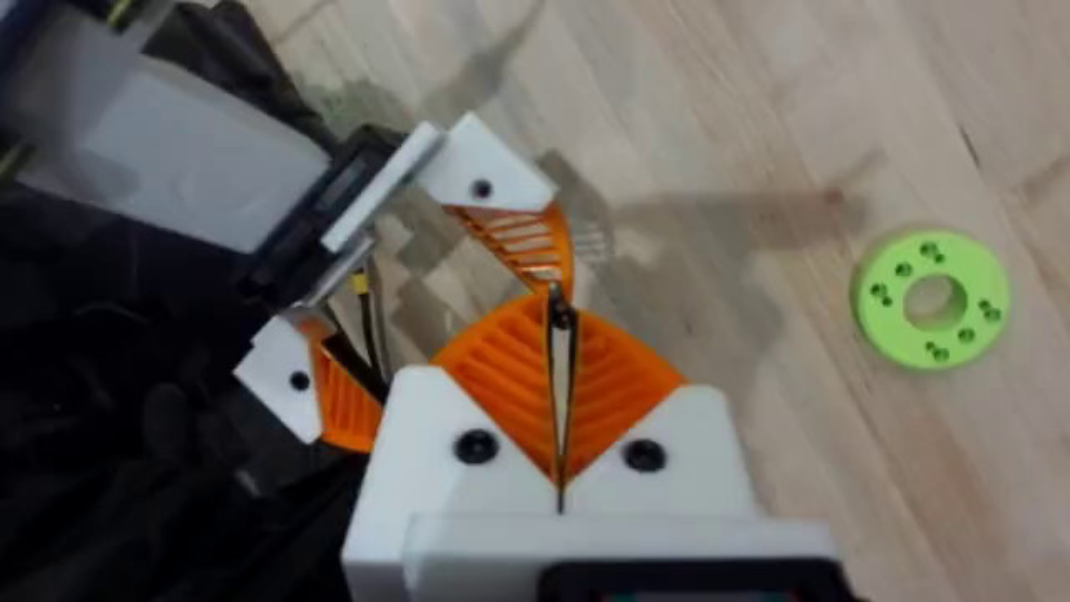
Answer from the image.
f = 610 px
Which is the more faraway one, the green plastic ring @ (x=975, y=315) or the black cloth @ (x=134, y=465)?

The black cloth

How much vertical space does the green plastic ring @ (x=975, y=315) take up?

Approximately 0.021 m

